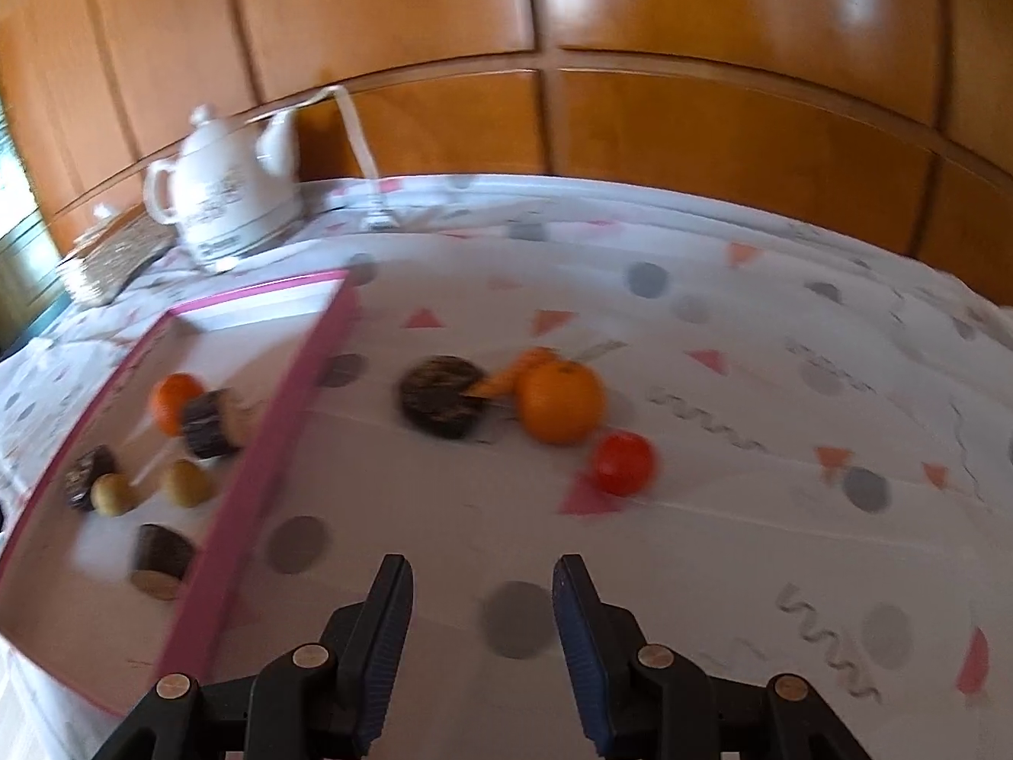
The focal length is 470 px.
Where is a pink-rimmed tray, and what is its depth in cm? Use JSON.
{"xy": [95, 614], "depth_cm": 17.2}
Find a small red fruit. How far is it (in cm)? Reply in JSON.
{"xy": [625, 458], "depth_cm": 18.9}
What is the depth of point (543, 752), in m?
0.13
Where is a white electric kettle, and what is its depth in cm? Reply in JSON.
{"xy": [231, 183], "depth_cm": 38.7}
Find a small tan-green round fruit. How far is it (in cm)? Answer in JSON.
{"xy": [184, 482], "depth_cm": 19.9}
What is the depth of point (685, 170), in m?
0.35
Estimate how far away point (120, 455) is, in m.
0.25
